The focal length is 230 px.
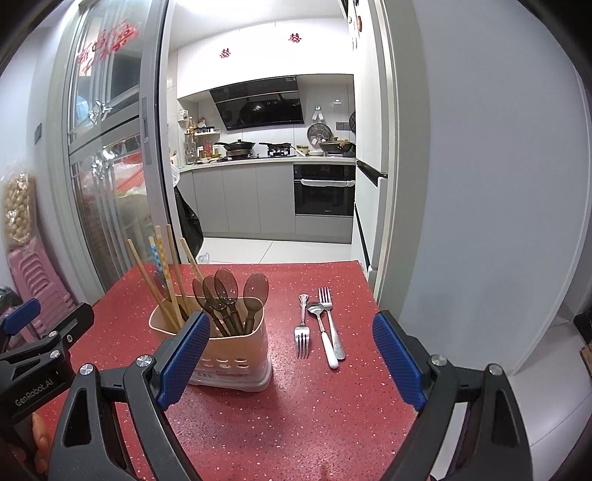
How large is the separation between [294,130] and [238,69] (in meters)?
0.900

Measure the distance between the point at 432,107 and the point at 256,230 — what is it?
199.4cm

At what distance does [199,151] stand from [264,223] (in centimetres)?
116.1

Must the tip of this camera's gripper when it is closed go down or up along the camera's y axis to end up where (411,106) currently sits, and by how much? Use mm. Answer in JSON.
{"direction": "up", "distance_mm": 316}

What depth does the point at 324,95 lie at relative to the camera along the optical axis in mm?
1914

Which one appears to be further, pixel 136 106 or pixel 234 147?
pixel 234 147

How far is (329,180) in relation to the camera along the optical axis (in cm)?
184.8

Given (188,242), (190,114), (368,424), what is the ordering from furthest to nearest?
(190,114) → (188,242) → (368,424)

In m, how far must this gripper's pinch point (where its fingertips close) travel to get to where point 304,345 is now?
0.282

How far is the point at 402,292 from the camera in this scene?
1.658 ft

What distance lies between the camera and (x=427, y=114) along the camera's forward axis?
0.322 m

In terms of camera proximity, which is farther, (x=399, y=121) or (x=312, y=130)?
(x=312, y=130)

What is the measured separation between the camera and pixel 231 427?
243 mm

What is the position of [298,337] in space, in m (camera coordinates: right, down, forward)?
(0.014, 0.152, 0.387)

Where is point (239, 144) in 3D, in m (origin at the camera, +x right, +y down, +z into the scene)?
(-0.503, -1.066, 2.043)

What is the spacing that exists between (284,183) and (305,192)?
0.198m

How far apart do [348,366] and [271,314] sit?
0.200 metres

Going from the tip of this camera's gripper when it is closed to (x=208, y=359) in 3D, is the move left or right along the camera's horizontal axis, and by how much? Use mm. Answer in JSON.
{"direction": "left", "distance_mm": 110}

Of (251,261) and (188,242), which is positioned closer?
(188,242)

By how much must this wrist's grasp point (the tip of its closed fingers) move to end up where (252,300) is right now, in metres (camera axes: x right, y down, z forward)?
(-0.052, 0.028, 0.167)

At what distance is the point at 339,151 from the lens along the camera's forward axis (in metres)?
1.837

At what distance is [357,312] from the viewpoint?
0.460 m

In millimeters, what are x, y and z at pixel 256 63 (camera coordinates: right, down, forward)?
(-309, -1749, 1551)

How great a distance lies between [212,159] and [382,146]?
217.0 centimetres

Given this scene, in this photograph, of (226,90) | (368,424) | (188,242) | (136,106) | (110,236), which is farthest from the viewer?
(226,90)

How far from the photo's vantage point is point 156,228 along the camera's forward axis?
0.281m

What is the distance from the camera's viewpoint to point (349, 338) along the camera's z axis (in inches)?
15.56
